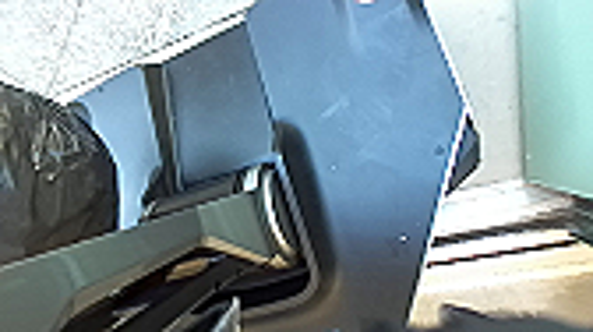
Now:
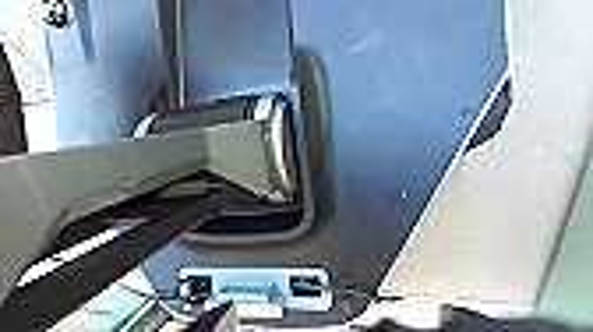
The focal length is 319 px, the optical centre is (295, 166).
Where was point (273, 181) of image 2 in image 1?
[271, 247]
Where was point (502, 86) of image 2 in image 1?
[465, 124]
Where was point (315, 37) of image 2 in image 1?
[291, 109]
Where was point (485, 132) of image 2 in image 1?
[462, 169]
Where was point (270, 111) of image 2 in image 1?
[258, 181]
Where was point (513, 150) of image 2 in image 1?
[504, 176]
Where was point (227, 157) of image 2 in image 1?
[222, 231]
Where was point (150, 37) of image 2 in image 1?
[145, 134]
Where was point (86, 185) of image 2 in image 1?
[87, 279]
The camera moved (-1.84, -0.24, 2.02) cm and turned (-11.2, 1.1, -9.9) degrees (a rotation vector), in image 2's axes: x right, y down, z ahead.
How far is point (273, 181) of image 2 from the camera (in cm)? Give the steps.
Match in image 1: (271, 247)
Lens distortion: small
Corrected for the turn = (271, 247) rotated by (11.2, -1.1, 9.9) degrees = (258, 178)
Parallax in x = 258 - 273 = -15 px
Pixels from centre = 258 - 295 = -37 px
Depth = (focal length * move right - pixels from centre * move ahead) / parallax = (319 * (-1.84) - (-37) * 2.02) / (-15) = (-586.96 - (-74.74)) / (-15) = -512.22 / (-15) = 34.1 cm
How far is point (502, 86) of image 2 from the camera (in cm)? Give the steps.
Match in image 1: (465, 124)
Lens distortion: small
Corrected for the turn = (465, 124) rotated by (11.2, -1.1, 9.9) degrees = (474, 90)
Parallax in x = 474 - 502 = -28 px
Pixels from centre = 474 - 295 = 179 px
Depth = (focal length * move right - pixels from centre * move ahead) / parallax = (319 * (-1.84) - 179 * 2.02) / (-28) = (-586.96 - 361.58) / (-28) = -948.54 / (-28) = 33.9 cm
